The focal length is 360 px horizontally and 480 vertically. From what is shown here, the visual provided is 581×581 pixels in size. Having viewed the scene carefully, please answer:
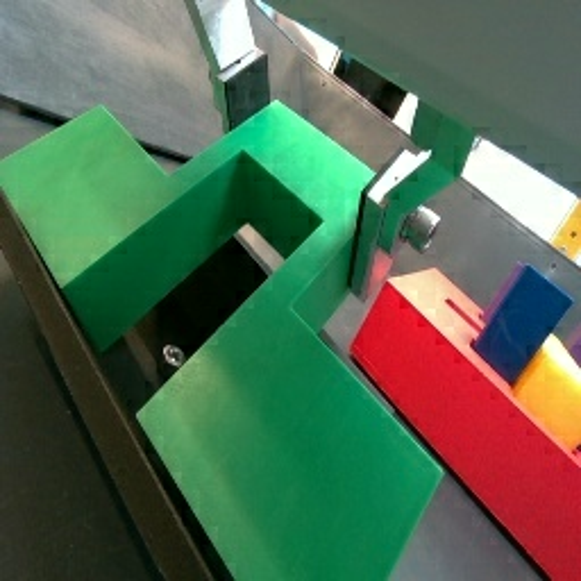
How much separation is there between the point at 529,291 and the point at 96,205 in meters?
0.25

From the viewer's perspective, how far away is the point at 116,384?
124 millimetres

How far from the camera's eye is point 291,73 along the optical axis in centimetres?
57.9

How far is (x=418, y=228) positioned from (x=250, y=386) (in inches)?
2.28

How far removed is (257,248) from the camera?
0.32m

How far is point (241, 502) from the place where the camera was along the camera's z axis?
7.4 centimetres

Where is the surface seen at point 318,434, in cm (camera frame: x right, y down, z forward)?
(0.8, 2.5, 8.1)

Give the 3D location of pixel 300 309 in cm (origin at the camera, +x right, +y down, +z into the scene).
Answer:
(0.5, 0.4, 10.3)

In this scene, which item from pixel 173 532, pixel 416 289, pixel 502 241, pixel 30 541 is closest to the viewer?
pixel 173 532

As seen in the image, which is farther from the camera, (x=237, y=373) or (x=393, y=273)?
(x=393, y=273)

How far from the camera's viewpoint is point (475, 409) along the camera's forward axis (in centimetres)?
22.1

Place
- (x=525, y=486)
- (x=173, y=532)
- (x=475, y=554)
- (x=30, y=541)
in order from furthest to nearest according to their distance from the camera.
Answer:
(x=525, y=486), (x=475, y=554), (x=30, y=541), (x=173, y=532)

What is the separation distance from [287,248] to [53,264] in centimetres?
7.3

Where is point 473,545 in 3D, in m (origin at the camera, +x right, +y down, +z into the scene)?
(0.103, 0.105, 0.192)

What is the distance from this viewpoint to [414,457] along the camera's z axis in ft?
0.26

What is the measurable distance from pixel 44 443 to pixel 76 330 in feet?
0.13

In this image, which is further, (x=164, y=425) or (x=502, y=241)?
(x=502, y=241)

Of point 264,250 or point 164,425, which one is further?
point 264,250

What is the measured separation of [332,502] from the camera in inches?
2.92

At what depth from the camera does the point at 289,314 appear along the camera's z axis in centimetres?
9.6

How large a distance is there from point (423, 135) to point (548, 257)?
47.9cm

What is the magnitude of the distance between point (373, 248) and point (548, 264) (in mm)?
472

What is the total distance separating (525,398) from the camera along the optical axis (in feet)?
0.72
